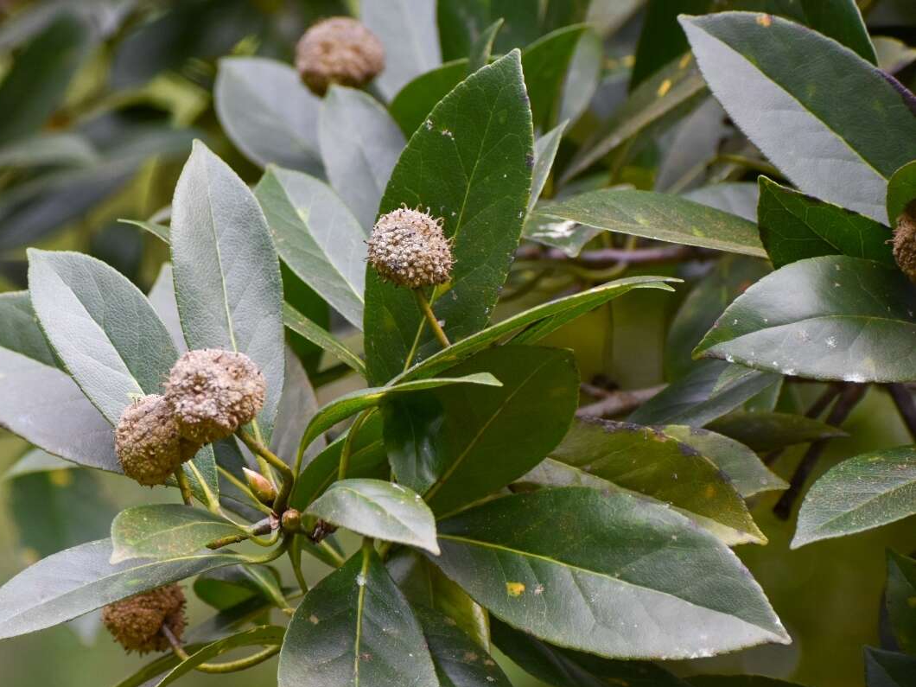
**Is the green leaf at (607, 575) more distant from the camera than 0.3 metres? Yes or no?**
Yes

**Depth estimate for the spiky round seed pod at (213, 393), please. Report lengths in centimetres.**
44.6 centimetres

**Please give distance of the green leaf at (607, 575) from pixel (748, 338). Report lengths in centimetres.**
7.5 centimetres

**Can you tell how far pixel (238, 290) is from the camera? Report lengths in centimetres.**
49.9 centimetres

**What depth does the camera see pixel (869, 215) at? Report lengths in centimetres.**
49.9 centimetres

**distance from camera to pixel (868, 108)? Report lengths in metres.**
0.507 metres

